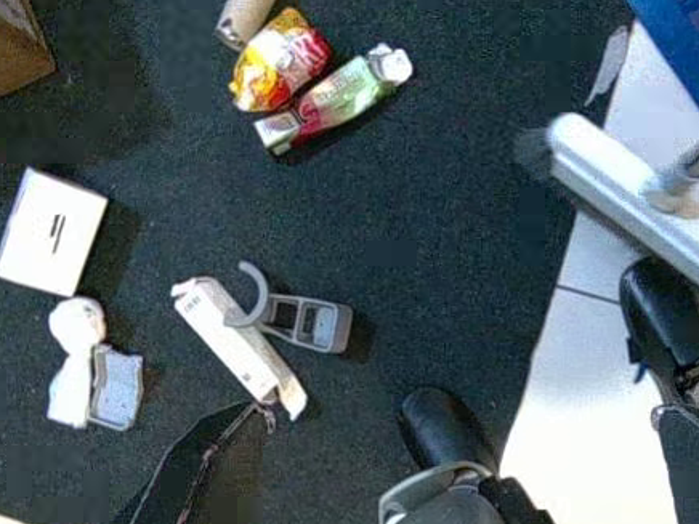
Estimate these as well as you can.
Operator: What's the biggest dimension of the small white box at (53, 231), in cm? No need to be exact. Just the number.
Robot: 10
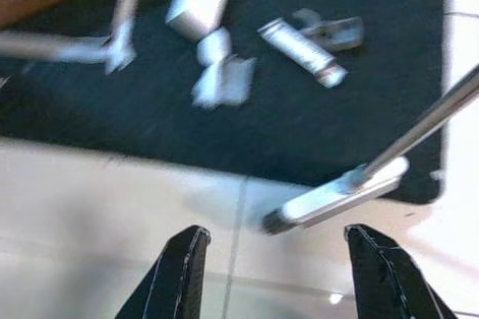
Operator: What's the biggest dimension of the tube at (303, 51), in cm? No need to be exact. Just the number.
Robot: 18
